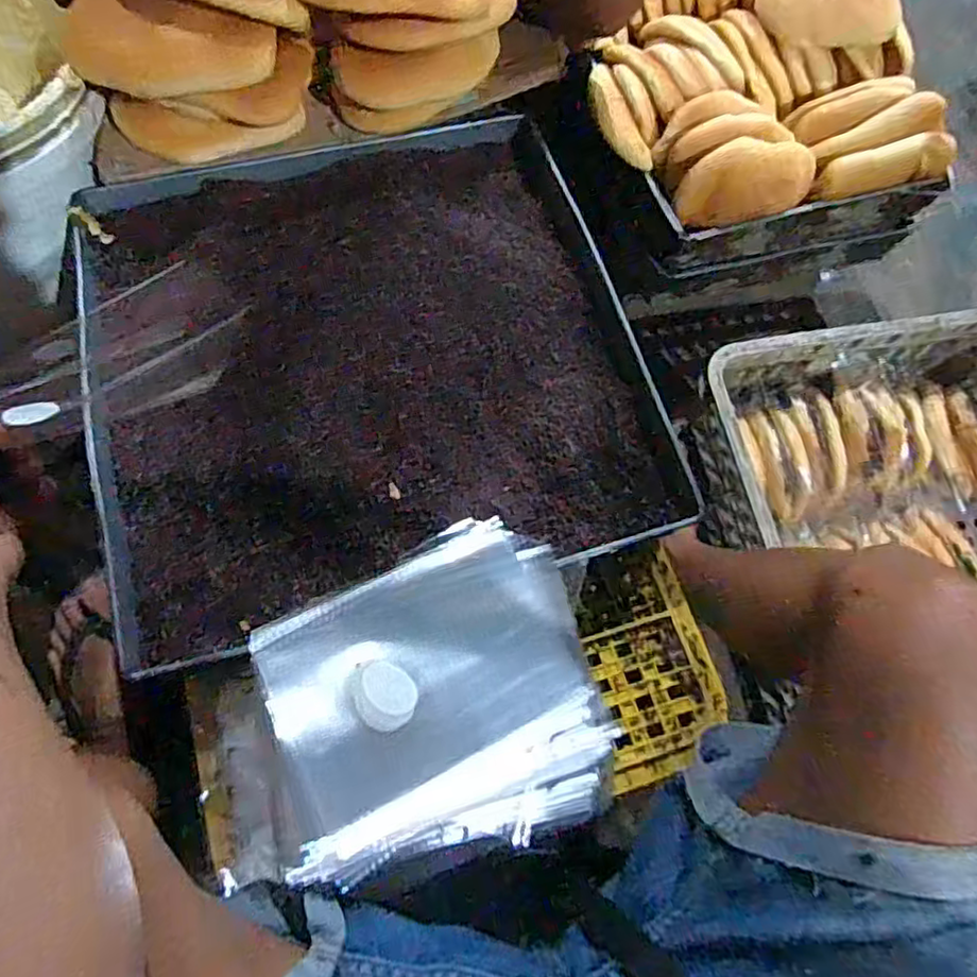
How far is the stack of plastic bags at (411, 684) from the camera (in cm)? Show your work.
Edge pixels: (275, 812), (616, 731)
Real size ≈ 24.3 cm
Size in pixels = sqrt((616 - 275)^2 + (812 - 731)^2) = 350 px
Focal length ≈ 670 px
Distance from the camera = focal length * real size / size in pixels = 670 * 24.3 / 350 = 46.5 cm
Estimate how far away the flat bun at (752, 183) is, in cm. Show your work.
Edge pixels: (672, 199), (815, 163)
Real size ≈ 16.5 cm
Size in pixels = sqrt((815 - 672)^2 + (199 - 163)^2) = 147 px
Distance from the camera = focal length * real size / size in pixels = 670 * 16.5 / 147 = 75.2 cm
